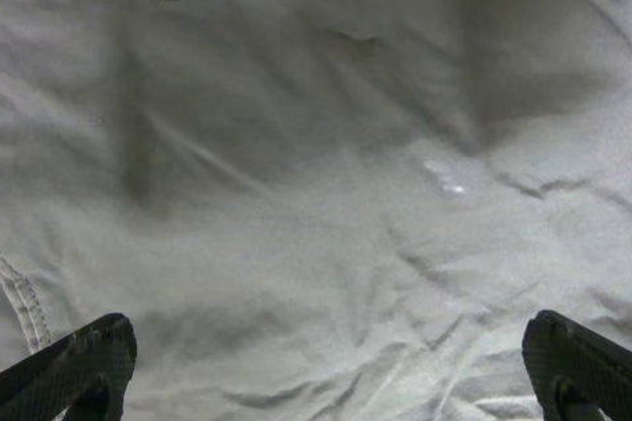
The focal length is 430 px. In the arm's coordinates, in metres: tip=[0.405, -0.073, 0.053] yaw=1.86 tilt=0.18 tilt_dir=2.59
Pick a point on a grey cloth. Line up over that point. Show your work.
Grey cloth: at (323, 153)
Where the gripper would land: (307, 219)
Gap right in the picture: about 0.005 m
Gap up in the picture: about 0.025 m
Picture right, in the arm's axes = (cos(yaw), sin(yaw)) = (cos(1.86), sin(1.86)) = (-0.285, 0.958)
Picture up, in the arm's axes = (-sin(yaw), cos(yaw)) = (-0.958, -0.285)
Move = gap right * picture right + gap up * picture up = 0.005 * (-0.285, 0.958) + 0.025 * (-0.958, -0.285) = (-0.025, -0.002) m
Target = tip + move = (0.405, -0.073) + (-0.025, -0.002) = (0.380, -0.075) m
Length of the move = sqrt((-0.025)^2 + (-0.002)^2) = 0.025 m
Lined up before the move (within 0.02 m)? 0.025 >= 0.02, so no
